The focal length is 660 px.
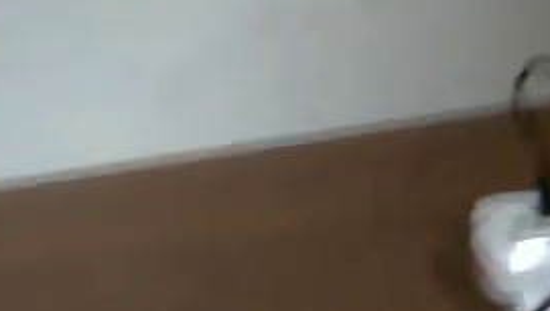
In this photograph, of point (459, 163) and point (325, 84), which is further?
point (325, 84)

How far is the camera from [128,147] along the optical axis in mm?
694

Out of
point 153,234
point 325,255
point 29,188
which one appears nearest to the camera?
point 325,255

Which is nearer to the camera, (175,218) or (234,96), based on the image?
(175,218)

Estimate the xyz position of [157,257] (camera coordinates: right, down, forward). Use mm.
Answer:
(-98, 84, 547)

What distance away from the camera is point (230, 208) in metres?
0.592

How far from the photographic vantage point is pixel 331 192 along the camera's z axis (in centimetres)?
59.0

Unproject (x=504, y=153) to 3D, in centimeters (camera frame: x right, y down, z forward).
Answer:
(20.2, -0.3, 60.2)

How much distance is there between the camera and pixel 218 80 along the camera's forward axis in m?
0.660

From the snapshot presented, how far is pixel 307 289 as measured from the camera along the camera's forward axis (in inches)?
19.14

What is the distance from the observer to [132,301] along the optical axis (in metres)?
0.503

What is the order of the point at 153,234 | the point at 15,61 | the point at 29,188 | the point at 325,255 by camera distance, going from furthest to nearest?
1. the point at 29,188
2. the point at 15,61
3. the point at 153,234
4. the point at 325,255

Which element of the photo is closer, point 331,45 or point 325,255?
point 325,255

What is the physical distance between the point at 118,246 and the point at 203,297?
0.374 ft

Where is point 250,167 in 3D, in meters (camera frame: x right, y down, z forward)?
(-0.025, 0.011, 0.649)

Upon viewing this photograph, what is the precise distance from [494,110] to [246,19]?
26.5 cm

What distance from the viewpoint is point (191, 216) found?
592 millimetres

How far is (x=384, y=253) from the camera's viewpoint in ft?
1.666

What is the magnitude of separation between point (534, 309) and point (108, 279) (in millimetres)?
313

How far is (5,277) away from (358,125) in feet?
1.211

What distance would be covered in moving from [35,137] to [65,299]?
23.4 centimetres

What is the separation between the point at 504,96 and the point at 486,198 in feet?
0.563

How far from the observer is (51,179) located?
692 millimetres
